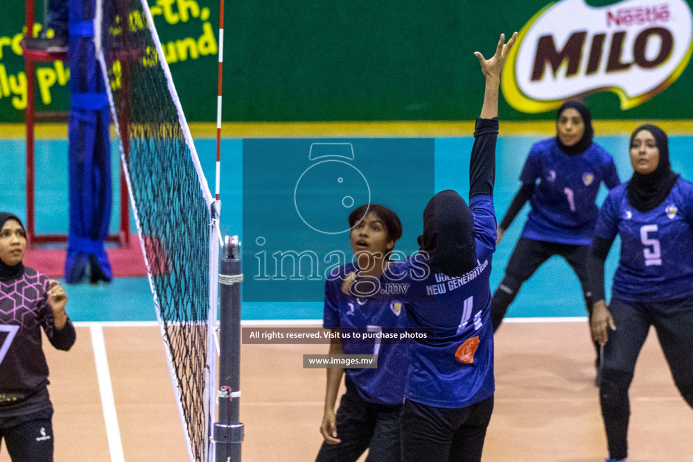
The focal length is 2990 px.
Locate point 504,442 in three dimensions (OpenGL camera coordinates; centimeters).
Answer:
(106, -142, -2009)

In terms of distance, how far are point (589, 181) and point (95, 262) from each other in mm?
7012

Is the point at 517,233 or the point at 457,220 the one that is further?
the point at 517,233

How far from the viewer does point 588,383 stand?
22497 mm

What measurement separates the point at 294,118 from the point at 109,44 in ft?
48.2

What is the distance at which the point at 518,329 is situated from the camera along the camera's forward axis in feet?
83.0

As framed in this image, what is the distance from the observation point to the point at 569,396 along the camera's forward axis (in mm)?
21918

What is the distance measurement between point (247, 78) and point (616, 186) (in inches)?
787

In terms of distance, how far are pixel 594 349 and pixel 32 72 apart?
312 inches

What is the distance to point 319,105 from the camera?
41.0 m

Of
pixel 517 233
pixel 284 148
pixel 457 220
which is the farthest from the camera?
pixel 284 148

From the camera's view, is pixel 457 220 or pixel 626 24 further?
pixel 626 24

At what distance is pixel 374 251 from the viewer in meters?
13.9

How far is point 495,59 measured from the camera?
13.5 m

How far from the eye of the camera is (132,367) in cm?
2272

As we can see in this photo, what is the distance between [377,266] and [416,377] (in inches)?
33.8

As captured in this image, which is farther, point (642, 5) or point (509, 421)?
point (642, 5)

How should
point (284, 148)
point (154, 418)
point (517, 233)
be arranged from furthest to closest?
point (284, 148) > point (517, 233) > point (154, 418)

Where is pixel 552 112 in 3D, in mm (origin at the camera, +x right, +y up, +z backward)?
(2827, 1620, -41021)

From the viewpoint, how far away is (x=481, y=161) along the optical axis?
44.5ft

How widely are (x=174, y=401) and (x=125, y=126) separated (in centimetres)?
495

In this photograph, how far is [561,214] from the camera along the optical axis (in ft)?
72.3

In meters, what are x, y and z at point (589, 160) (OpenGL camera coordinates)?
(1.77, 0.51, -21.81)
